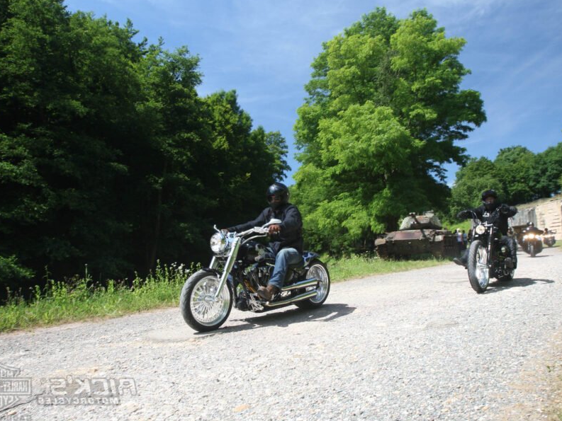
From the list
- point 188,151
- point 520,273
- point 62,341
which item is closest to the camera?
point 62,341

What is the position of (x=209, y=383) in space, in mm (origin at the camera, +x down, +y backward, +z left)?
(1255, -3208, 515)

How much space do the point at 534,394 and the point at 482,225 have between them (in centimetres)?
534

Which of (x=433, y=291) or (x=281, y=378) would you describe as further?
(x=433, y=291)

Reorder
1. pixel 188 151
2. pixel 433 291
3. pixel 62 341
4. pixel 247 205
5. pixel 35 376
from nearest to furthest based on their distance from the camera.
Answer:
pixel 35 376
pixel 62 341
pixel 433 291
pixel 188 151
pixel 247 205

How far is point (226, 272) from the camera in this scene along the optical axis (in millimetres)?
5143

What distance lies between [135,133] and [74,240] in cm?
757

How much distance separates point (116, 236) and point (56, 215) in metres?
3.20

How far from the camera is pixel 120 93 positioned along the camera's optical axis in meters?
22.4

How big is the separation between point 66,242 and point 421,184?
15907 mm

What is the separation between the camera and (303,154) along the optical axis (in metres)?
23.1

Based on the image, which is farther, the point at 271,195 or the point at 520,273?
the point at 520,273

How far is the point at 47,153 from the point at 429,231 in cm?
1601

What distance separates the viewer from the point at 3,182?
1577 cm

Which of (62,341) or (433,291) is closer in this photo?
(62,341)

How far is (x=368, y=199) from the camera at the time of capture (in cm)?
1998

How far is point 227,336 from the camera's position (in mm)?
4721

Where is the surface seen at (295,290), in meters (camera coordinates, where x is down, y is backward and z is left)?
(1.06, -5.82, -0.19)

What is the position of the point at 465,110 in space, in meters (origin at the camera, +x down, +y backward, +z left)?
(-4.81, -20.45, -8.80)

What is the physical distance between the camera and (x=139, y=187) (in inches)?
964

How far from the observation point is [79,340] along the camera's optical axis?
5023 millimetres

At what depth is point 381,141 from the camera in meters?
16.7

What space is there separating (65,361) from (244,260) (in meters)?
2.19
